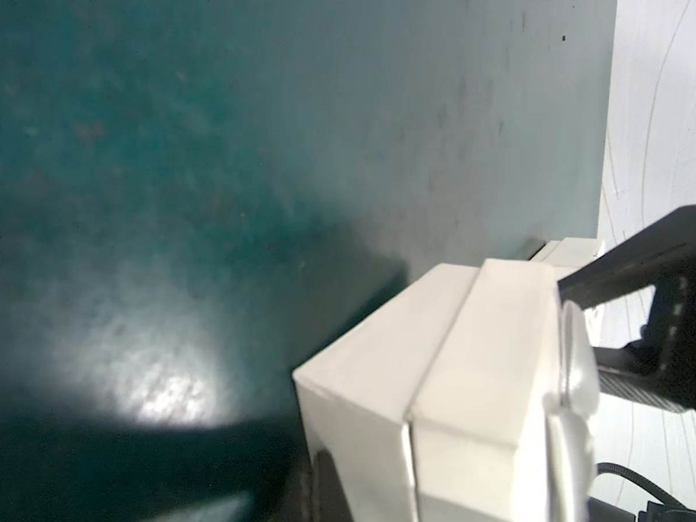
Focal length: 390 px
Operator: What is the distance between the camera and the point at [400, 389]? A rough figure will do.
Robot: ~8 cm
Operator: Any idea how far the point at [301, 509] is from the point at [444, 118]? A rough figure will do.
Robot: ~12 cm
Operator: need distance the point at [317, 113] to the point at [445, 72]
A rough figure will do.
Robot: ~7 cm
Operator: How far back from the lens is the point at [445, 72]? A rough figure will do.
Robot: ~14 cm
Operator: Depth to the point at [187, 424], please. A rough figure will do.
Robot: ~7 cm
Operator: Next: the point at [444, 118] or the point at [485, 466], which is closer to the camera?
Robot: the point at [485, 466]
Operator: What is the depth value of the point at [301, 509]? A rough figure will do.
Robot: ~8 cm
Operator: How far away from the viewer does the point at [317, 113] sit? A rough figure will do.
Robot: ~9 cm
